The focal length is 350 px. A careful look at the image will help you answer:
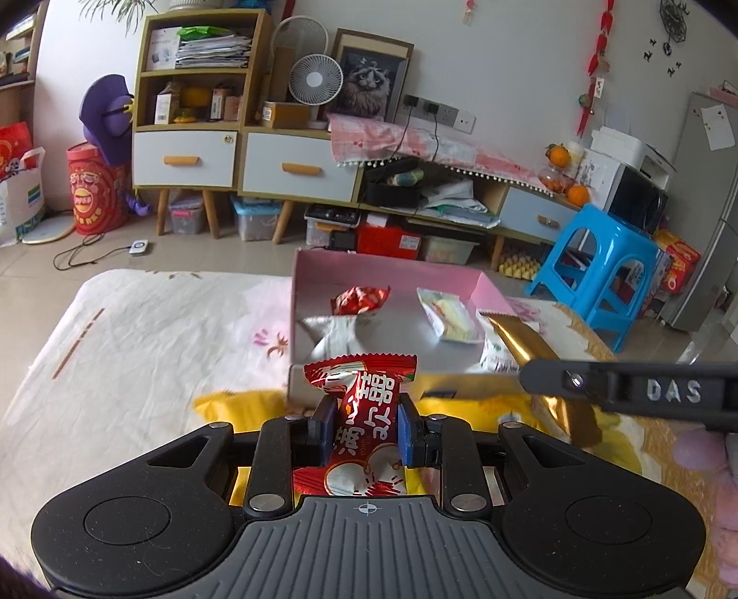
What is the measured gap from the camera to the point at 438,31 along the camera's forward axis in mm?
960

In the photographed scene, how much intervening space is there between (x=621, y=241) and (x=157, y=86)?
5.276ft

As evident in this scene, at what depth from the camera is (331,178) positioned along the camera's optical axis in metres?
1.030

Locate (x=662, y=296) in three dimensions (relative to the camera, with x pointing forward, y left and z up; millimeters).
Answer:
(1438, -1672, 133)

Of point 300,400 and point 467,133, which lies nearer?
point 300,400

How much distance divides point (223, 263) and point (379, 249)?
540 millimetres

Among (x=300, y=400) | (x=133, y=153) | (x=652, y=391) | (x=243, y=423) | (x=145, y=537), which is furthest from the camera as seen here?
(x=133, y=153)

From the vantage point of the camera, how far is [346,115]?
1091 mm

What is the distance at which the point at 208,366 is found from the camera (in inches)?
11.25

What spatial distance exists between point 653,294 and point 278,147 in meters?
1.879

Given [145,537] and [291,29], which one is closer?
[145,537]

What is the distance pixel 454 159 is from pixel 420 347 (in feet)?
3.055

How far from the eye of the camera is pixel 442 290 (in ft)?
1.498

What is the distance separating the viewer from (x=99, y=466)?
17.8cm

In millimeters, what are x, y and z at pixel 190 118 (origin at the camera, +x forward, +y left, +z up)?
(874, 584, 656)

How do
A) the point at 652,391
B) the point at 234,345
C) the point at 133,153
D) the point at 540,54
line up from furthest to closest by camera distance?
the point at 540,54, the point at 133,153, the point at 234,345, the point at 652,391

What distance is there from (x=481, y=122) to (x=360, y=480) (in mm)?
1484

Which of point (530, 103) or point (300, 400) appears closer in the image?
point (300, 400)

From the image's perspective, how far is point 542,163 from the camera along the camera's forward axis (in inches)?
51.40

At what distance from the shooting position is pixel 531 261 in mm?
1456

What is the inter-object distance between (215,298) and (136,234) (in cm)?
99.7

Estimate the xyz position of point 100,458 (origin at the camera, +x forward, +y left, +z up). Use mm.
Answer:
(183, 201, -104)

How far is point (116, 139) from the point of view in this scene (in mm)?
817
